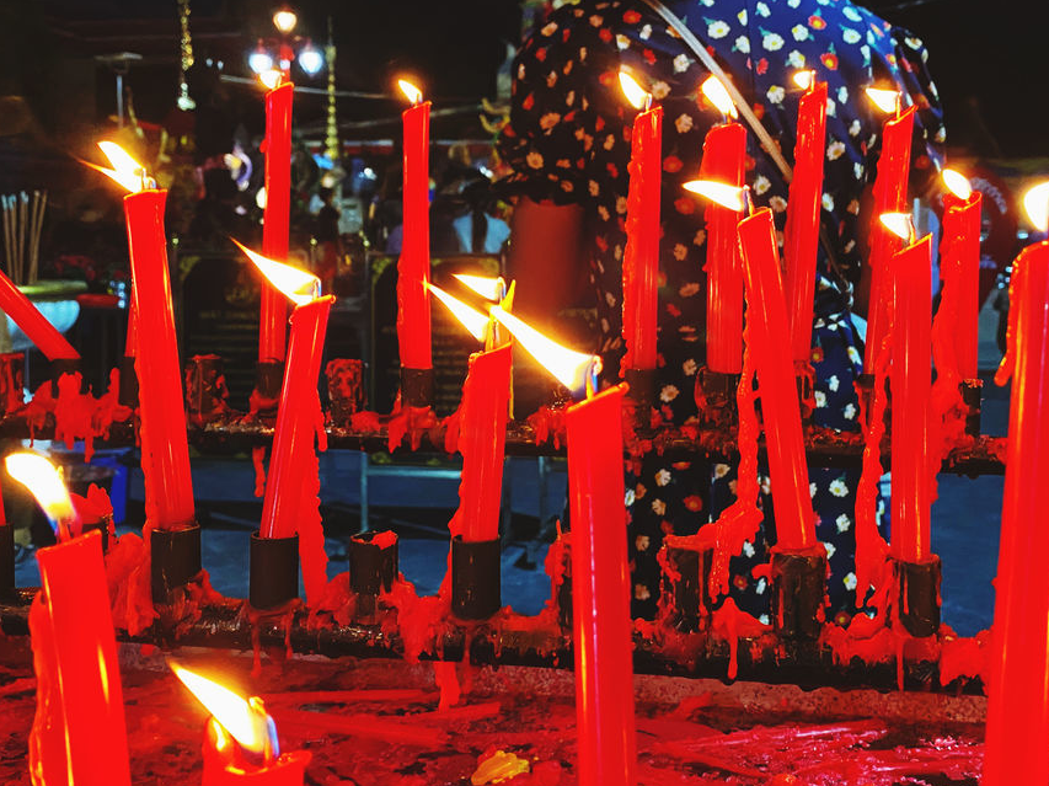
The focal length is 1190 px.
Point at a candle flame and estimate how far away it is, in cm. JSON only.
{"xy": [551, 353], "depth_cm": 49.3}
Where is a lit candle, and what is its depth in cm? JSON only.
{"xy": [156, 346], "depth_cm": 71.1}
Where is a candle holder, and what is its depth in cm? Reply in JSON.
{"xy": [798, 592], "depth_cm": 68.3}
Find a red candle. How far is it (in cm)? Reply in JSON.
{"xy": [776, 380], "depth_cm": 61.5}
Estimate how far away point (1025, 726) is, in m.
0.430
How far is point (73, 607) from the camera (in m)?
0.437
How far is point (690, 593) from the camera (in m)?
0.726
